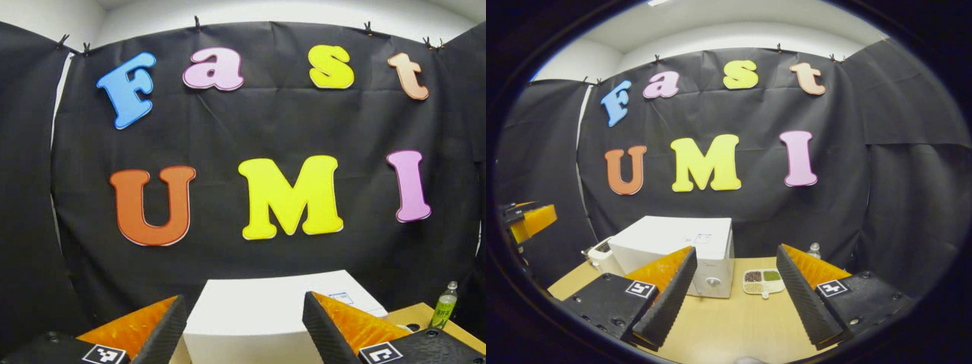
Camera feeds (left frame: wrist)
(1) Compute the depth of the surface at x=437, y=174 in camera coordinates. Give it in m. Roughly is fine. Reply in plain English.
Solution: Estimated at 0.72 m.
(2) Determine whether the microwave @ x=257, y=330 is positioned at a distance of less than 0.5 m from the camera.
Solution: Yes
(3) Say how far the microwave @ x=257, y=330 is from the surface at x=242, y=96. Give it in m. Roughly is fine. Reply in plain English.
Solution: 0.78 m or so.
